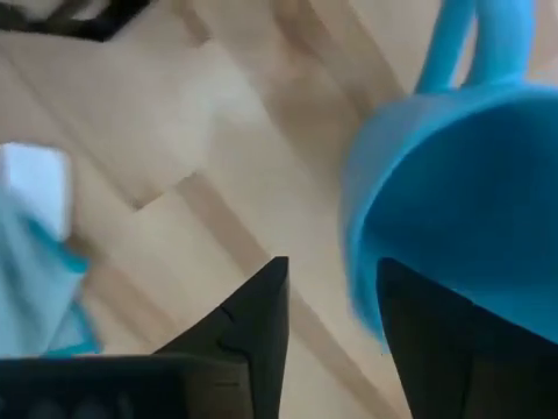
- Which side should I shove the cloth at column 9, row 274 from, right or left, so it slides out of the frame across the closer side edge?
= right
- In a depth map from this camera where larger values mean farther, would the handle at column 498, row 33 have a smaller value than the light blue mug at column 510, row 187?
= yes
